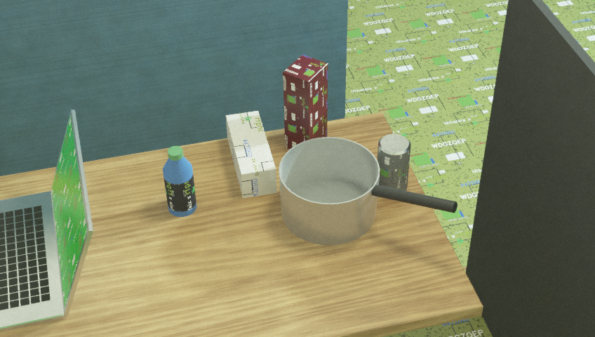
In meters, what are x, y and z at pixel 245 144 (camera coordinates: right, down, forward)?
(-0.111, -0.050, 1.984)

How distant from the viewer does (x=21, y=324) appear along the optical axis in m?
1.704

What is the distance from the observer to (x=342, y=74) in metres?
2.493

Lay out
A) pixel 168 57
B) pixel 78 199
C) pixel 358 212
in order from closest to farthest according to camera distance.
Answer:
pixel 78 199 < pixel 358 212 < pixel 168 57

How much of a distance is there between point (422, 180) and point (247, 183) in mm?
1181

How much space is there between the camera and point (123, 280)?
5.886ft

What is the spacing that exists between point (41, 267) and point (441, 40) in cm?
218.6

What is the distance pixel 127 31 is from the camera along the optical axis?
7.376 feet

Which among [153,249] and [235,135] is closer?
[153,249]

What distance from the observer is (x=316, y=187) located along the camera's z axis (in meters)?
1.976

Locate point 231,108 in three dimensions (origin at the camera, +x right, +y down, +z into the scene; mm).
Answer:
(-173, -159, 2476)

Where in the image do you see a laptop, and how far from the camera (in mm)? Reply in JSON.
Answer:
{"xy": [45, 243], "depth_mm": 1854}

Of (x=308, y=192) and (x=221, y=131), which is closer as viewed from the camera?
(x=308, y=192)

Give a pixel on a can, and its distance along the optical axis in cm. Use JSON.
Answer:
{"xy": [393, 161], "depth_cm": 188.8}

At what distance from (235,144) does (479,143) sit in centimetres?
137.1

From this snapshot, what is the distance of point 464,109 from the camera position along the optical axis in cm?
327.8

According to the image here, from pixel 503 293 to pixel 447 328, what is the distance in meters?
0.229

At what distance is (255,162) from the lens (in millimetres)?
1941

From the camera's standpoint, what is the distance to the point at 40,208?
1.928 m
